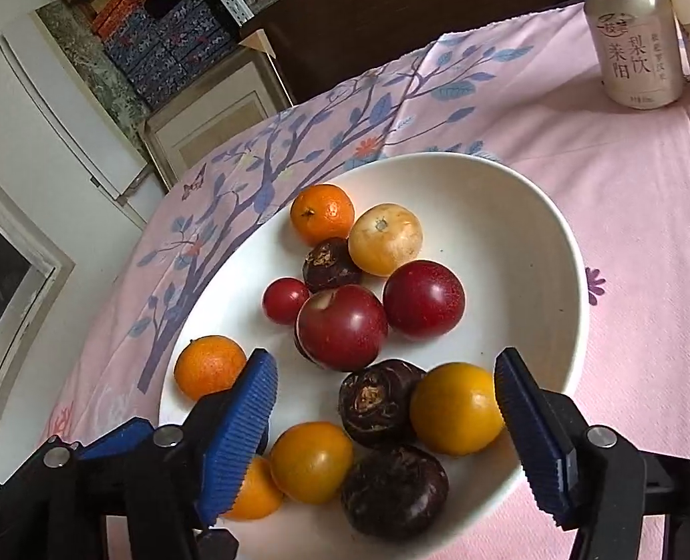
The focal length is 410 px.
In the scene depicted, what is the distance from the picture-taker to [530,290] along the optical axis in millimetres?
177

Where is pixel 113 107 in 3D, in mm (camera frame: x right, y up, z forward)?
(-910, 635, 1298)

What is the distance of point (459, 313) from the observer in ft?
0.616

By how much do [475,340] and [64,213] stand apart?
4.703ft

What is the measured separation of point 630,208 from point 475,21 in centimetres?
91.8

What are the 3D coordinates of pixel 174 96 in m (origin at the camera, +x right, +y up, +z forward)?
(-0.613, 0.625, 1.252)

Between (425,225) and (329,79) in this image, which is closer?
(425,225)

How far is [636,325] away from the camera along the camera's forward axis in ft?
0.481

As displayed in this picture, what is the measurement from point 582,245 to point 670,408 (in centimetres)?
9.9

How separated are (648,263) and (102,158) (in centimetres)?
158.8

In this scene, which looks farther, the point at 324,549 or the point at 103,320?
the point at 103,320

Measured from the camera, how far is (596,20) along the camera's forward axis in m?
0.187

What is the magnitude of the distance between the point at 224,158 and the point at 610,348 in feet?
1.831

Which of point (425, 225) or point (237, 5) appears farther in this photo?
point (237, 5)

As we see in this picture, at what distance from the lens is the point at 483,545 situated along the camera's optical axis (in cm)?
13.3

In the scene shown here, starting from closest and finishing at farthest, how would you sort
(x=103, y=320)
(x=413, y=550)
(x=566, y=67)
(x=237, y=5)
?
(x=413, y=550) < (x=566, y=67) < (x=103, y=320) < (x=237, y=5)

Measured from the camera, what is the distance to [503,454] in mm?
129

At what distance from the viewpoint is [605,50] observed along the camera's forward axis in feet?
0.658

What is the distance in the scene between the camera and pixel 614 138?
213mm

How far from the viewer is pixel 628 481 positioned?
0.056 metres

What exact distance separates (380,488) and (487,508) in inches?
1.69

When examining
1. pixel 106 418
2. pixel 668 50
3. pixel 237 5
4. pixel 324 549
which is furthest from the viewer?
pixel 237 5

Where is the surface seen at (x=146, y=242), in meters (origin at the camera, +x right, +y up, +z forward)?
(-0.294, 0.050, 0.557)
